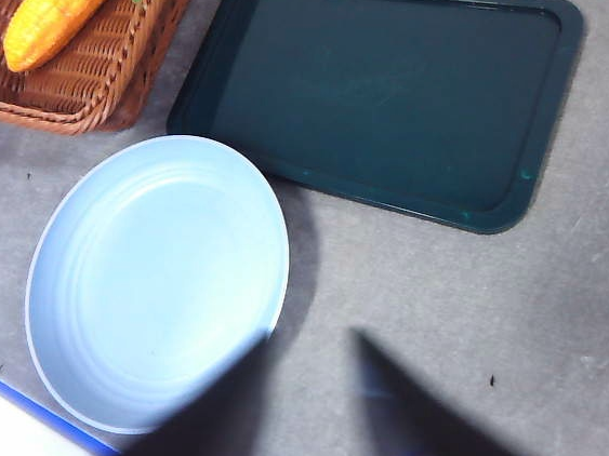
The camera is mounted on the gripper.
**distance from the whole tray at (389, 91) to pixel (388, 255)?**
Roughly 4 inches

**Depth reading at the whole tray at (389, 91)?**
Roughly 13 inches

**Checking: how far is pixel (388, 97) from the plate at (157, 281)?**
Roughly 8 inches

**Depth of the plate at (157, 281) from the viewer?**
Roughly 14 inches

**Calculate the distance from pixel (315, 440) to pixel (405, 228).**
Roughly 5 inches

**Tell me the distance between the camera and pixel (388, 97).**
Roughly 13 inches

**Given 30 inches, is pixel (388, 255) nearer the camera than that?**
Yes

